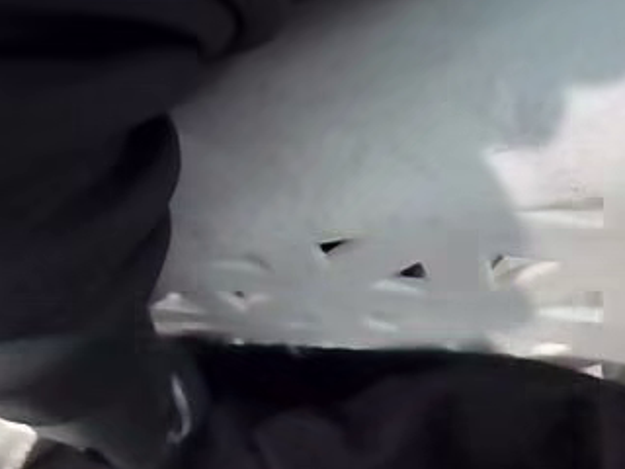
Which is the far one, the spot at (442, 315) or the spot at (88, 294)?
the spot at (442, 315)

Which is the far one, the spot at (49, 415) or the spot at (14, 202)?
the spot at (49, 415)

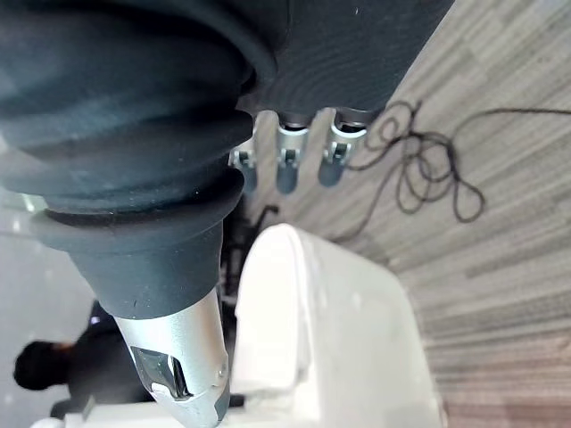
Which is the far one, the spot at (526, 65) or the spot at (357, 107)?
the spot at (526, 65)

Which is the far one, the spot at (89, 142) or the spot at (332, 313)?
the spot at (332, 313)

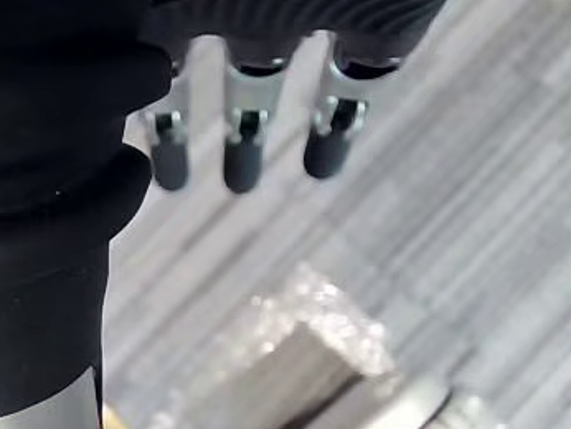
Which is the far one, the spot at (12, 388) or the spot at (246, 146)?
the spot at (246, 146)

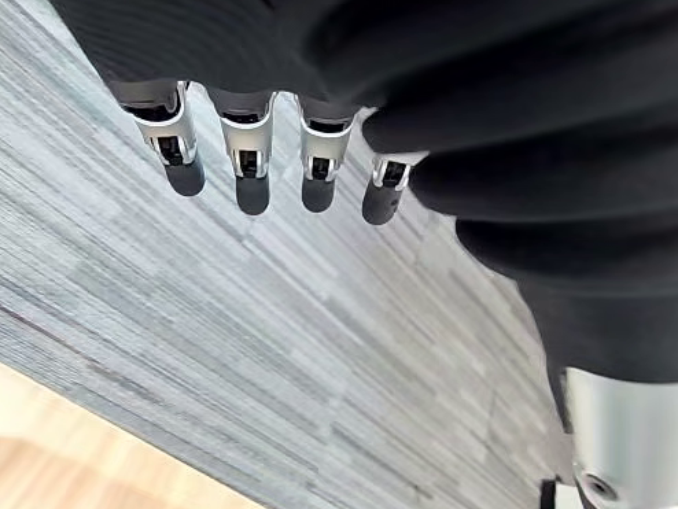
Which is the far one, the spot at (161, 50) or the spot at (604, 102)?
the spot at (161, 50)

